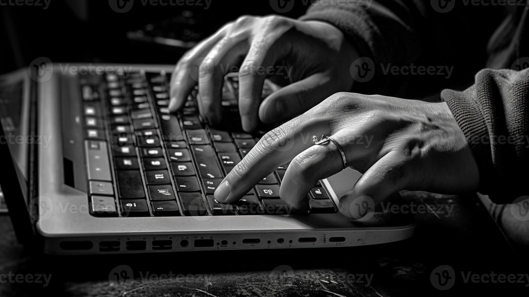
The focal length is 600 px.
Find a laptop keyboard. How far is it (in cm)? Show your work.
Pixel: (170, 152)
Endpoints: (85, 123), (334, 210)
Apparent size = sqrt((334 - 85)^2 + (210 - 123)^2) = 264 px
Actual size ≈ 20.3 cm
Depth = focal length * actual size / apparent size = 600 * 20.3 / 264 = 46.1 cm
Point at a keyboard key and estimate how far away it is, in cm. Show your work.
Pixel: (97, 161)
Endpoints: (92, 140), (102, 180)
Apparent size = sqrt((102 - 92)^2 + (180 - 140)^2) = 41 px
Actual size ≈ 3.1 cm
Depth = focal length * actual size / apparent size = 600 * 3.1 / 41 = 45.4 cm
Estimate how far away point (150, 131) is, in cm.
49.6
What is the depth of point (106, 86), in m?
0.589
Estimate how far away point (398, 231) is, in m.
0.397
